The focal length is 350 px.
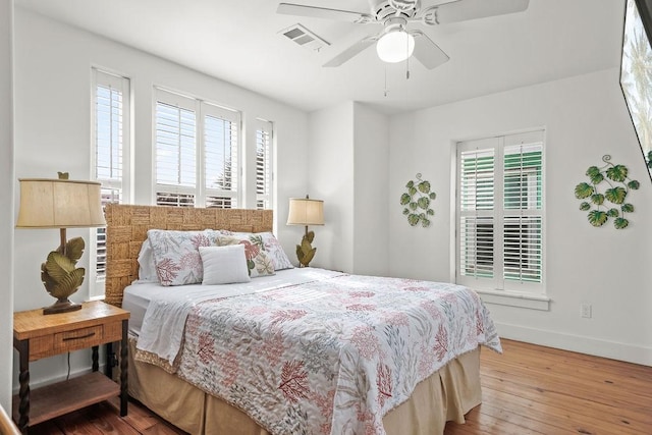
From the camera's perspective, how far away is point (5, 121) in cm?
132

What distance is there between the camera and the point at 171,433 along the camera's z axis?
6.79ft

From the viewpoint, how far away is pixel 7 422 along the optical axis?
29.6 inches

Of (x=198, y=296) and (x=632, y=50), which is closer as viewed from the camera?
(x=632, y=50)

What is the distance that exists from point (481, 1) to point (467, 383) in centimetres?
224

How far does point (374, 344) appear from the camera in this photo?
58.9 inches

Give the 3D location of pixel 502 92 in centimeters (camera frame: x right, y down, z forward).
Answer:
(195, -138, 386)

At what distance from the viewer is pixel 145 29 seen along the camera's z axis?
2.65 m

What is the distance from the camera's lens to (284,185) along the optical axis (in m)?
4.31

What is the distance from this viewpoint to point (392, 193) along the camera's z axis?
4746 mm

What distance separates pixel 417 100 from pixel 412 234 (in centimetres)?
166

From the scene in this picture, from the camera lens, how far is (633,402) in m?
2.43

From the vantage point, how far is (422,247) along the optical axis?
4457 millimetres

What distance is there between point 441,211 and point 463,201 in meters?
0.28

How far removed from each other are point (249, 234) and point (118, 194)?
3.69 feet

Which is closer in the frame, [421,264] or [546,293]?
[546,293]

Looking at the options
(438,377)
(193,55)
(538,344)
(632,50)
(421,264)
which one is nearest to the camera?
(632,50)

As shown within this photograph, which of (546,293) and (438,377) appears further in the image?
(546,293)

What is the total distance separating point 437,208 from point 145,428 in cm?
361

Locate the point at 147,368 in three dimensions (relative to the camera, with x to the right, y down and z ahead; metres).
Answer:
(-1.17, 0.99, 2.29)

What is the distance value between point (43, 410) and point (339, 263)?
116 inches

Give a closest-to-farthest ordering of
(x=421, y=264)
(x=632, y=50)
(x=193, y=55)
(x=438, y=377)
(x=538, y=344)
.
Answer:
(x=632, y=50)
(x=438, y=377)
(x=193, y=55)
(x=538, y=344)
(x=421, y=264)

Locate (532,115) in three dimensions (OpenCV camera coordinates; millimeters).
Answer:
(2168, -1071, 3684)
